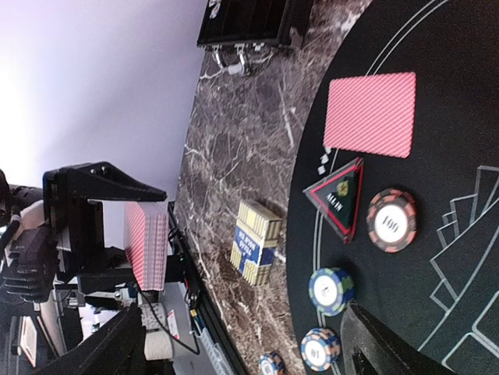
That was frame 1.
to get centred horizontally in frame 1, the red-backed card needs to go left.
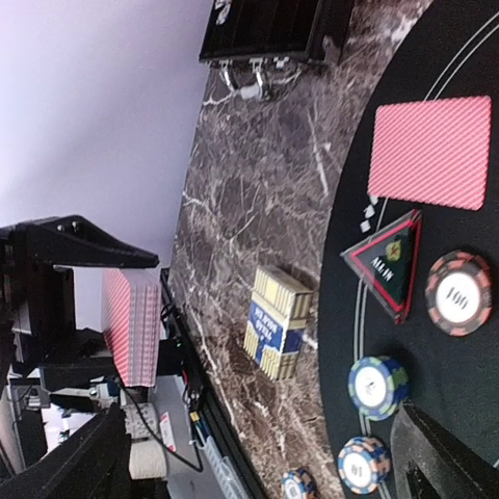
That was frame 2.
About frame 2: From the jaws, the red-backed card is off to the right as seen in the photo.
